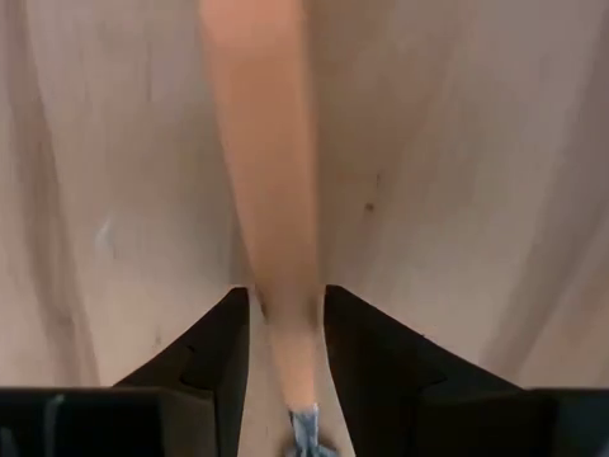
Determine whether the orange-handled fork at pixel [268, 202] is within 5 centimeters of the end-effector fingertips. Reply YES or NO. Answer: YES
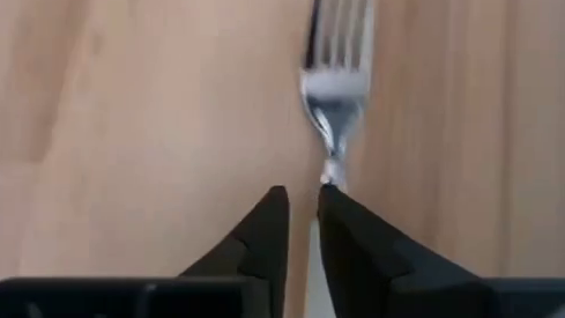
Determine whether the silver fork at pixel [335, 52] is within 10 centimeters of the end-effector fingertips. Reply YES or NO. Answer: YES
